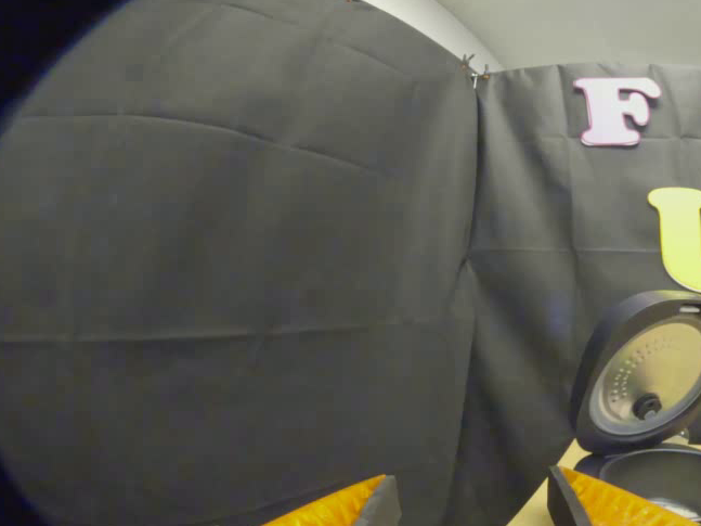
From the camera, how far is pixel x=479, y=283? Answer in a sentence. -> The camera is separated from pixel x=479, y=283 by 979 mm.
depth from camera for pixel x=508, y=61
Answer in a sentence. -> The image puts pixel x=508, y=61 at a depth of 2795 mm.
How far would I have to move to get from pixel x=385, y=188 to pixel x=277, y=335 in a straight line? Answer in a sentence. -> Going straight from pixel x=385, y=188 to pixel x=277, y=335 covers 473 mm.
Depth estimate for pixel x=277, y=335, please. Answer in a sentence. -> The depth at pixel x=277, y=335 is 637 mm.
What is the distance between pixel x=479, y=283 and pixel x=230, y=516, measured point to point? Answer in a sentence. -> The estimated distance from pixel x=230, y=516 to pixel x=479, y=283 is 958 mm.
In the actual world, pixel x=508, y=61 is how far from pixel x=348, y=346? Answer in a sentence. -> Pixel x=508, y=61 and pixel x=348, y=346 are 3652 mm apart.
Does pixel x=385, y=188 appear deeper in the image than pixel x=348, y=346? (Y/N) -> Y
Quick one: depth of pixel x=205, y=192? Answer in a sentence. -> Along the camera's viewing axis, pixel x=205, y=192 is 581 mm out.
